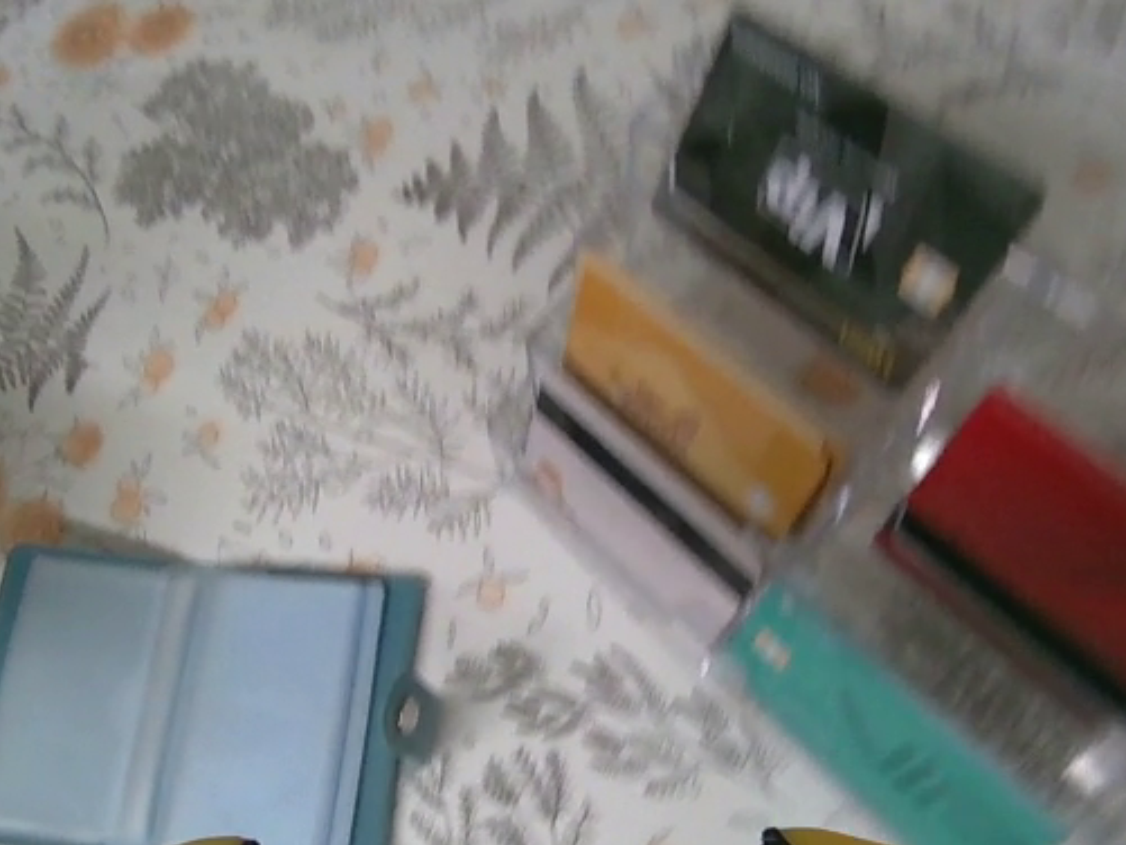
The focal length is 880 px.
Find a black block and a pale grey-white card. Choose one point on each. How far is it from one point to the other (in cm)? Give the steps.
Black block: at (843, 189), depth ≈ 20.1 cm
Pale grey-white card: at (628, 509), depth ≈ 25.8 cm
Gap across the image ≈ 8.3 cm
Depth gap = 25.8 − 20.1 = 5.7 cm
Straight-line distance = √(gap across the image² + depth gap²) = √(8.3² + 5.7²) = 10.1 cm
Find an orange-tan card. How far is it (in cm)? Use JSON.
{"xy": [697, 394], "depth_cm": 23.0}
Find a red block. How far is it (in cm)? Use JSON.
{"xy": [1068, 551], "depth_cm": 18.2}
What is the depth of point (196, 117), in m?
0.39
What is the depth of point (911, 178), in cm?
19.1
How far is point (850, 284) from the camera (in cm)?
20.8
